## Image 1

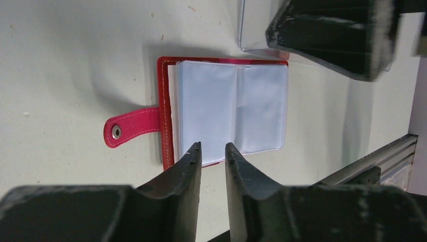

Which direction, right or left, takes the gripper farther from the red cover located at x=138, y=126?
Right
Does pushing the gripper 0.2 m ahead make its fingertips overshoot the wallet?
Yes
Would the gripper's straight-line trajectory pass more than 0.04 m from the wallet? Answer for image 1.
No
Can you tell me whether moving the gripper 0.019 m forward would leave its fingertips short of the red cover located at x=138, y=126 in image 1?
Yes
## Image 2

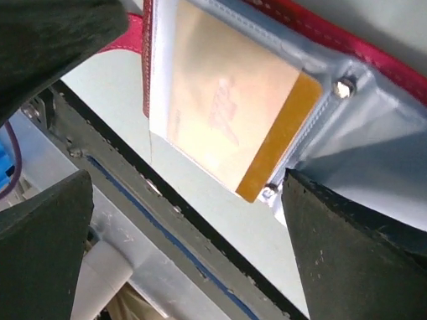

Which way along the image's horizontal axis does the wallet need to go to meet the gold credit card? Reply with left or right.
Left
